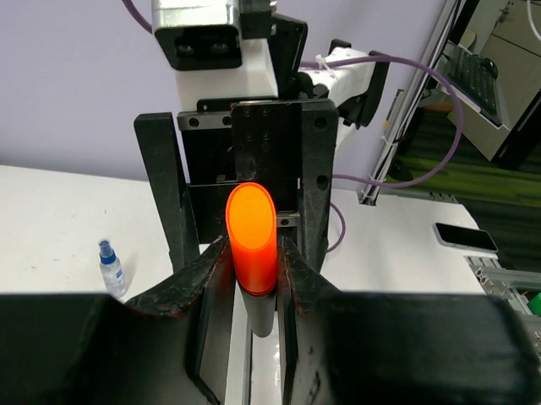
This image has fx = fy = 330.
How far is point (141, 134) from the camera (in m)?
0.181
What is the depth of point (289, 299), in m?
0.081
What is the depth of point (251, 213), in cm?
10.8
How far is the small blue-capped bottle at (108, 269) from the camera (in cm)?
49.5
